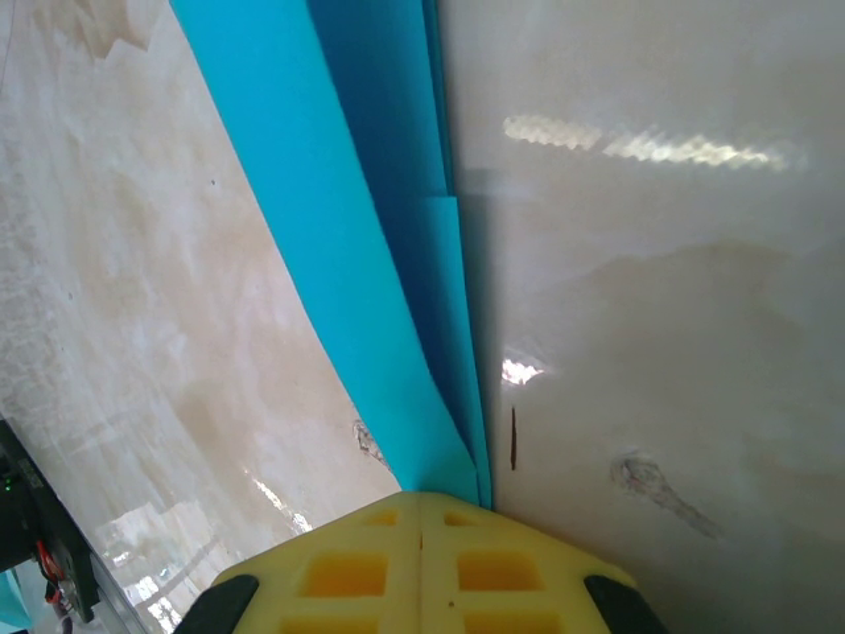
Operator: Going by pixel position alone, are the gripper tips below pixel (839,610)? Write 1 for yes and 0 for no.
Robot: 0.
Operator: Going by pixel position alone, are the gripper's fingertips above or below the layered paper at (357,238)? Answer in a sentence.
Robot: In the photo, the gripper's fingertips are below the layered paper at (357,238).
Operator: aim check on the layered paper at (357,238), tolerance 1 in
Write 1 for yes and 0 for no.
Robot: 0
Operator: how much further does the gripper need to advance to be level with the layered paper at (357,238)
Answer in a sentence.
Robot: Along the gripper's pointing direction, the layered paper at (357,238) lies ahead of the fingertips by 6 mm.
